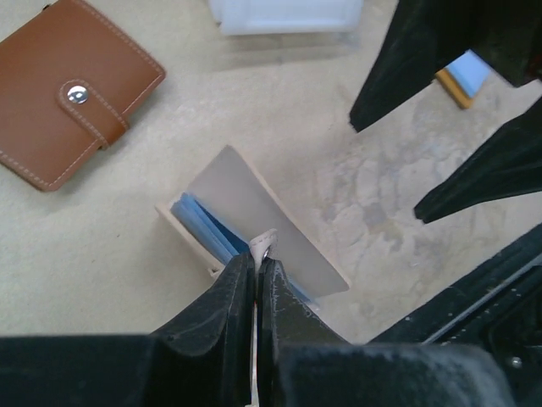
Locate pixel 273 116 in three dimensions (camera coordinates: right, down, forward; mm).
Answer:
(2, -68, 286)

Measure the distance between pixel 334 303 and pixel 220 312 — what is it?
203mm

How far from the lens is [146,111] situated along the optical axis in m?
0.246

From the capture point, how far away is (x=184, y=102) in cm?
25.9

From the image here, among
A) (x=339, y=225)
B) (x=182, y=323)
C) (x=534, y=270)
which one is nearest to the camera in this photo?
(x=182, y=323)

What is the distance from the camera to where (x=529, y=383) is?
12.88 inches

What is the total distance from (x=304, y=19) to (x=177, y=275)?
0.680 feet

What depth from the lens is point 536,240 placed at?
392 millimetres

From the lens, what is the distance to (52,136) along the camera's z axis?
0.661 ft

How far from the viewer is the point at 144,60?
0.231 m

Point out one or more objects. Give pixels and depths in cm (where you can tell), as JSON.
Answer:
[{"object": "card holder", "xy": [252, 203]}, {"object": "credit cards", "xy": [206, 230], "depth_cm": 16.1}, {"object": "worktop", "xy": [41, 280], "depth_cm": 20.3}]

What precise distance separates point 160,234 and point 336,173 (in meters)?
0.148

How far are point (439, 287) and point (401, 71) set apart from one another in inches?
8.33

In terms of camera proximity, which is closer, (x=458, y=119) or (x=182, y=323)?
(x=182, y=323)

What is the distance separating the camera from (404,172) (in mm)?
330

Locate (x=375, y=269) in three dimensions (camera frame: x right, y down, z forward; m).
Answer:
(0.086, 0.054, 0.296)

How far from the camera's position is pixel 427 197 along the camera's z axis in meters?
0.169

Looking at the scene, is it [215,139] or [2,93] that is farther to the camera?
[215,139]
